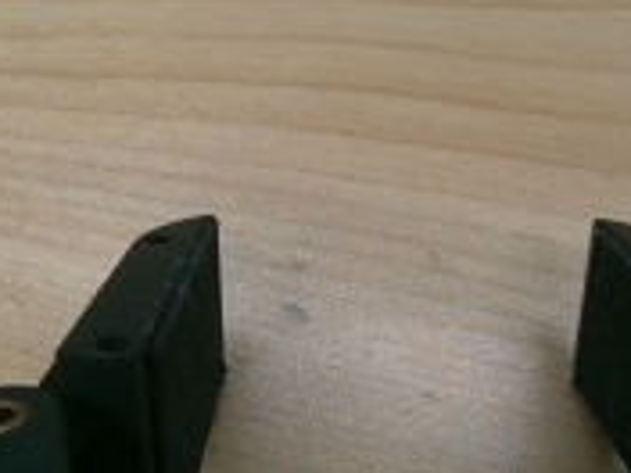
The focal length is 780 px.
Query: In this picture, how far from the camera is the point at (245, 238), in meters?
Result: 0.122
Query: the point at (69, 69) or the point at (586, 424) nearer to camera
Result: point at (586, 424)
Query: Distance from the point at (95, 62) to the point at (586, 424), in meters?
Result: 0.101
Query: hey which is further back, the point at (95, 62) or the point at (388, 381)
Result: point at (95, 62)
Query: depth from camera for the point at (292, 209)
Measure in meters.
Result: 0.124
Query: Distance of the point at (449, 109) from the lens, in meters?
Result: 0.134
